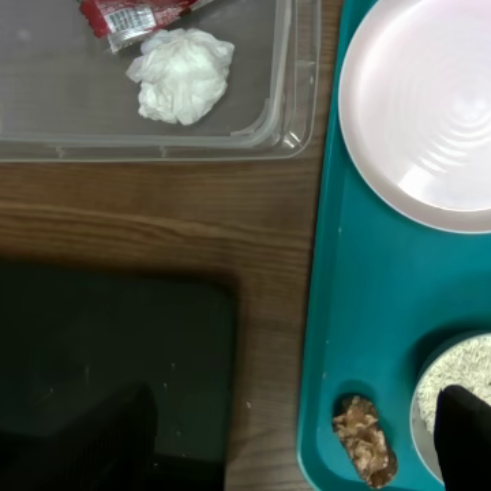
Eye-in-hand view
**Is the white plate at pixel column 482, row 87 left or right of the gripper, and by how much?**
13.2 cm to the right

**Gripper-to-white tissue at pixel column 182, row 67 alignment offset, please.**
7.8 cm to the left, 5.0 cm up

**Left or right of the claw is the teal tray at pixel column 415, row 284?**
right

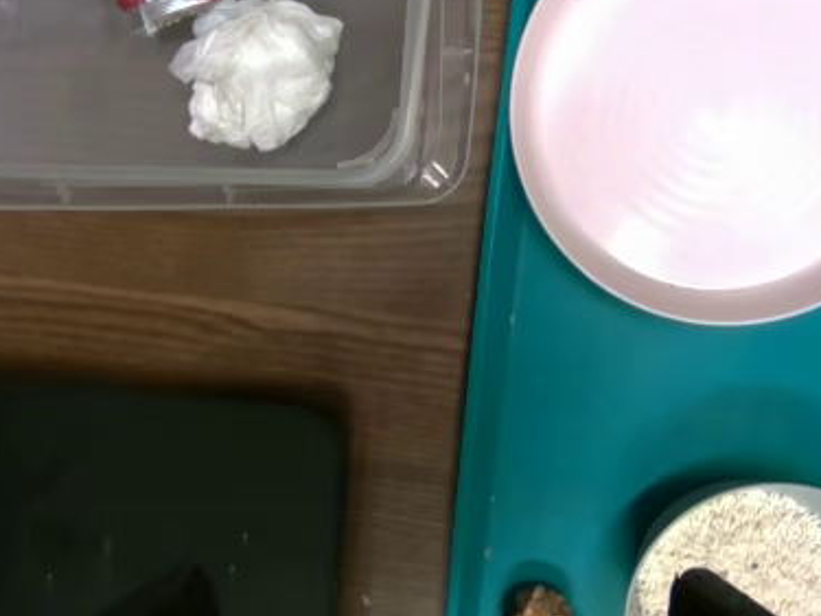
**Is the white tissue at pixel column 255, row 60 left or right of the gripper, and by how much?**
8.0 cm to the left

**Gripper-to-white plate at pixel column 741, row 88 alignment offset, please.**
13.2 cm to the right, 3.7 cm up

